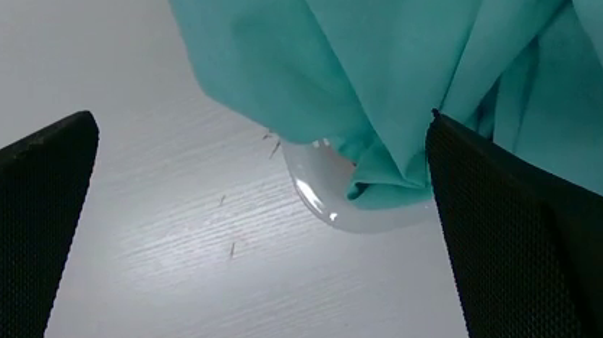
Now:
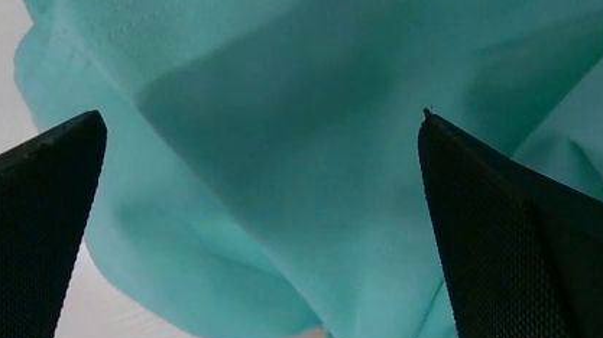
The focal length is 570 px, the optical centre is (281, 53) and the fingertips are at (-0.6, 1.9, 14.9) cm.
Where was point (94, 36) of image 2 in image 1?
out of view
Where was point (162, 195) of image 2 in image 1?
[265, 11]
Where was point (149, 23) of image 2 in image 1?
out of view
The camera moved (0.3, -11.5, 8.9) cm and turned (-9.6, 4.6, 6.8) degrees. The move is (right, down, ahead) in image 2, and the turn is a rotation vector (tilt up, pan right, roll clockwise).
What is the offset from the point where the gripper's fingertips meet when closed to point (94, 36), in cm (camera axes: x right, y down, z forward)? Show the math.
In image 1: out of view, so can't triangulate
Depth by eye ≈ 15.7 cm
Right of the camera = (x − centre x) × depth / focal length = (94 − 281) × 15.7 / 570 = -5.2 cm
Down from the camera = (y − centre y) × depth / focal length = (36 − 53) × 15.7 / 570 = -0.5 cm
From the fingertips = (right, down, depth) − fingertips = (-5.2, -0.5, 15.7) − (-0.6, 1.9, 14.9) = (-4.6, -2.4, 0.8) cm
If I closed now, would that point be between the fingertips? no
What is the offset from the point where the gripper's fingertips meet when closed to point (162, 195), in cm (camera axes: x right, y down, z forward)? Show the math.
In image 1: (265, 11)
Lens distortion: small
With the camera's turn undone = (265, 11) rotated by (9.6, -4.6, -6.8) degrees = (207, -82)
Disparity in y = -82 − 195 = -277 px
Pixels from centre = -82 − 53 = -135 px
Depth = (focal length × move down − pixels from centre × move ahead) / disparity = (570 × (-11.5) − (-135) × 8.9) / (-277) = (-6555 − (-1201.5)) / (-277) = -5353.5 / (-277) = 19.3 cm
Right of the camera = (x − centre x) × depth / focal length = (162 − 281) × 19.3 / 570 = -4.0 cm
Down from the camera = (y − centre y) × depth / focal length = (195 − 53) × 19.3 / 570 = 4.8 cm
From the fingertips = (right, down, depth) − fingertips = (-4.0, 4.8, 19.3) − (-0.6, 1.9, 14.9) = (-3.4, 2.9, 4.4) cm
If I closed now, would that point be between the fingertips? no
